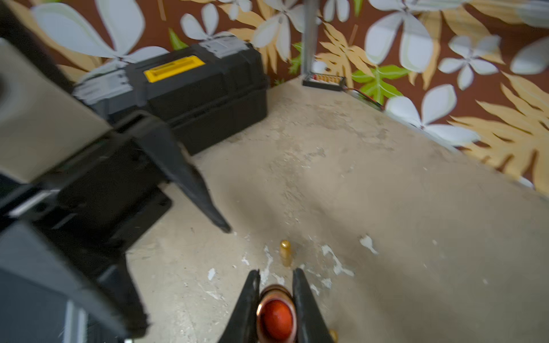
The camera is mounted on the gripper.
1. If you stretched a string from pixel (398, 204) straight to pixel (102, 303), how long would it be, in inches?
That's roughly 17.2 in.
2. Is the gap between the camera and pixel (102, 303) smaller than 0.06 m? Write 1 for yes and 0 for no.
0
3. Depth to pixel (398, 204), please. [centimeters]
Approximately 38.0 cm.
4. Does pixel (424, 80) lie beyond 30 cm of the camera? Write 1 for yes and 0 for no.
1
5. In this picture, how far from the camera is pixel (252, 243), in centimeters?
Roughly 35.6 cm from the viewpoint.
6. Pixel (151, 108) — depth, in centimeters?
Its depth is about 38.7 cm.
